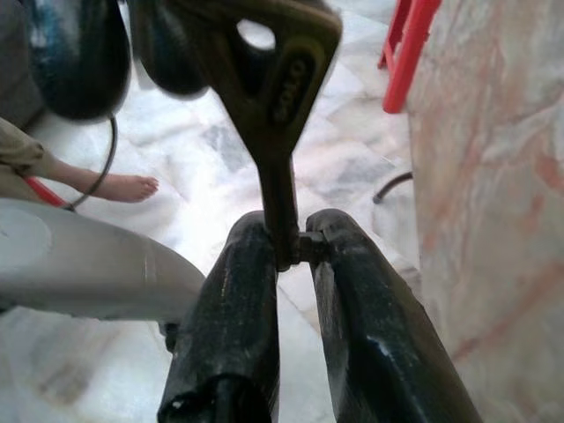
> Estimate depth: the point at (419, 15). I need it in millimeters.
Approximately 1024 mm.
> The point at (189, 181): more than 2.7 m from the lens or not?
No.
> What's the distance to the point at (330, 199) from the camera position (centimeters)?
It's about 105.8 cm away.
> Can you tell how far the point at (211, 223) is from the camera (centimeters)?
Maybe 102.9 cm.
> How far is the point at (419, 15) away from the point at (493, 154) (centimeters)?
The distance is about 80.5 cm.
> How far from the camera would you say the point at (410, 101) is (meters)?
It's roughly 0.868 m from the lens.
